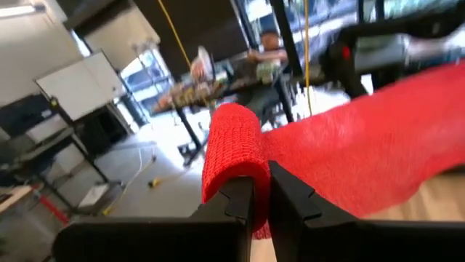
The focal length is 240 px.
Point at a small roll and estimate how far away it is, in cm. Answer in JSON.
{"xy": [235, 159], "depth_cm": 8.7}
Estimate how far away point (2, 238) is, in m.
2.554
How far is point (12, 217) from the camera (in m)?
2.592
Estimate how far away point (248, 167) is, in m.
0.087
